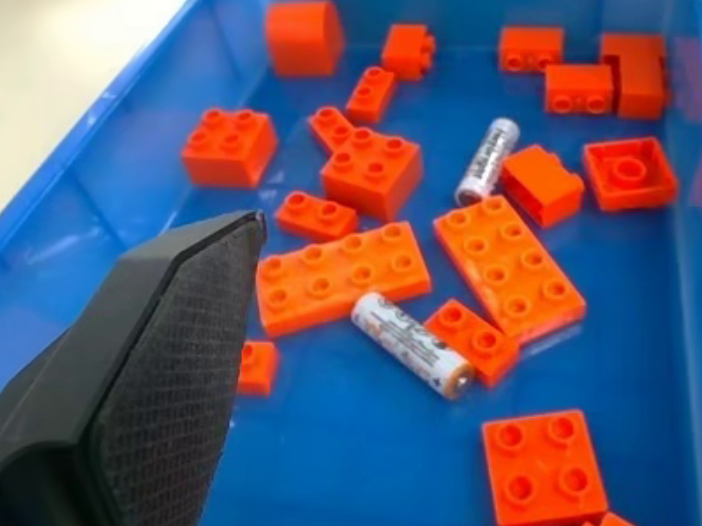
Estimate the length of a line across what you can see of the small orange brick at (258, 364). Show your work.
Real size ≈ 1.7 cm
Opposite edges: (255, 394), (261, 341)
Size in the image = √((261 − 255)² + (394 − 341)²) = 53 px
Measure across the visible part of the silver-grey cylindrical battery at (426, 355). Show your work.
Real size ≈ 4.7 cm
Opposite edges: (358, 302), (466, 387)
Size in the image = √((466 − 358)² + (387 − 302)²) = 137 px
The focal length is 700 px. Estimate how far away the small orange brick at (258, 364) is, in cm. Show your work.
Depth = focal length × real size / size in the image = 700 × 1.7 / 53 = 22.5 cm
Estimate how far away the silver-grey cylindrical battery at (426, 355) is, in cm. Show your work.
Depth = focal length × real size / size in the image = 700 × 4.7 / 137 = 24.0 cm
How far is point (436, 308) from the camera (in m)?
0.248
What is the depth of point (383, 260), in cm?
25.7
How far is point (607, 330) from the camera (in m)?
0.234
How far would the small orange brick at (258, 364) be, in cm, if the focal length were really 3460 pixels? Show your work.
Depth = focal length × real size / size in the image = 3460 × 1.7 / 53 = 111.0 cm
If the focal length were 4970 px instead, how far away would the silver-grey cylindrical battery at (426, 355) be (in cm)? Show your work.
Depth = focal length × real size / size in the image = 4970 × 4.7 / 137 = 170.5 cm
